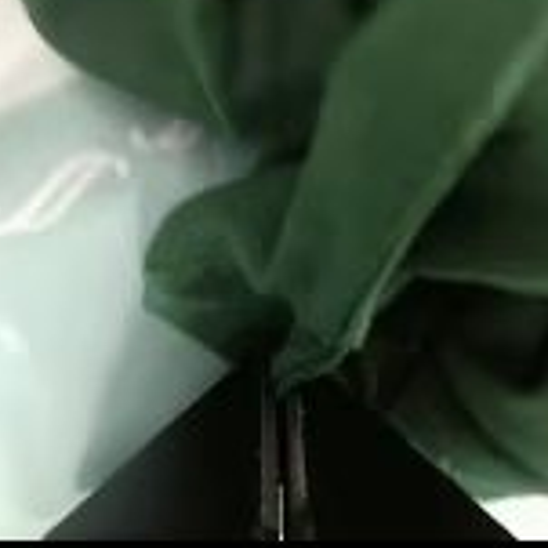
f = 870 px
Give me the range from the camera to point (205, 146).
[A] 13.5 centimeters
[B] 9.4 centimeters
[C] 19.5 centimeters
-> C
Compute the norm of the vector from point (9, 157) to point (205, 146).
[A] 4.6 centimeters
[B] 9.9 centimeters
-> A
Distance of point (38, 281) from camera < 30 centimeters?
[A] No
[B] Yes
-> B
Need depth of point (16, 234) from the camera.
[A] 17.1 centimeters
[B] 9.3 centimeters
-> A
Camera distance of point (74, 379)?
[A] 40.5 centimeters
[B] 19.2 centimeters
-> B
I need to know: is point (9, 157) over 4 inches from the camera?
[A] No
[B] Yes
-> B
